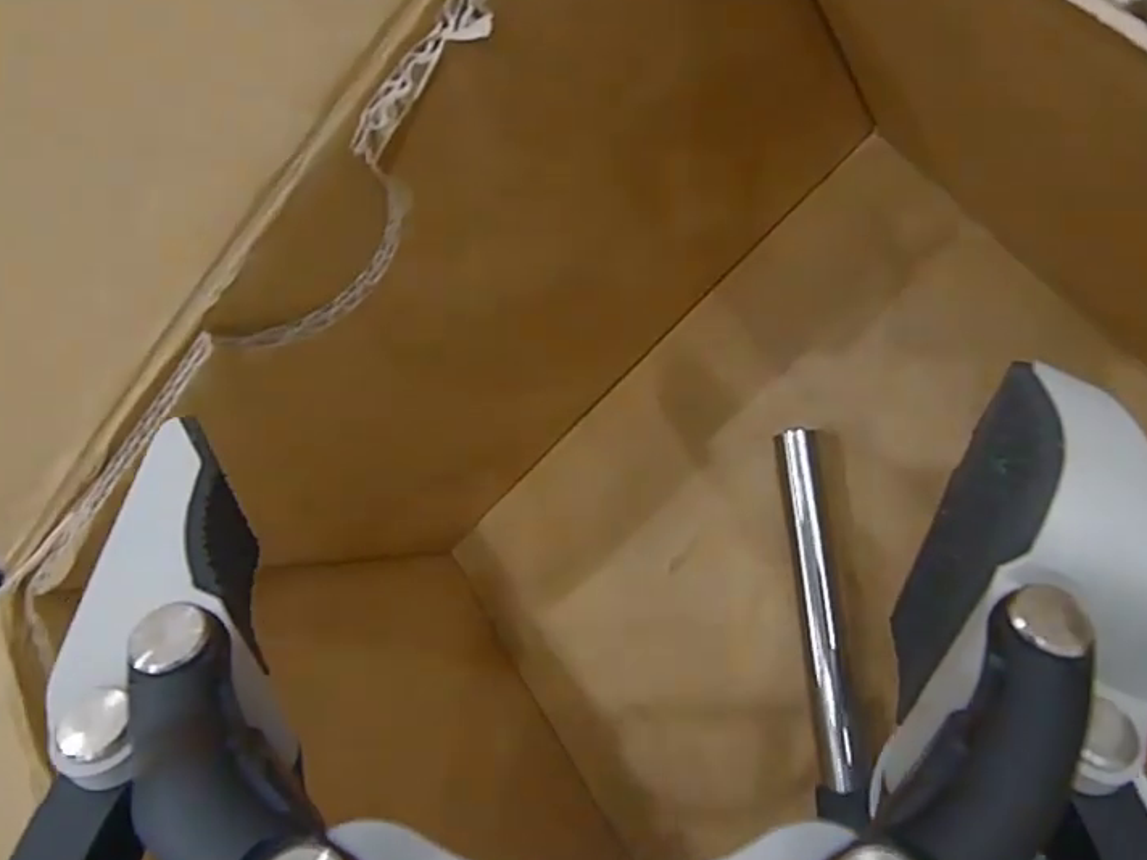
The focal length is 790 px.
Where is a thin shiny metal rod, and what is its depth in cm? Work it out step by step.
Location: (832, 702)
Endpoints: (791, 428), (846, 796)
Span in pixels = √((846 - 791)² + (796 - 428)²) = 372 px
True span ≈ 10.3 cm
Depth = focal length × true span / span in pixels = 790 × 10.3 / 372 = 21.9 cm
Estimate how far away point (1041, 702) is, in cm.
6.9
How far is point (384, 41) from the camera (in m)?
0.152
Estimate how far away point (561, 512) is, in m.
0.287
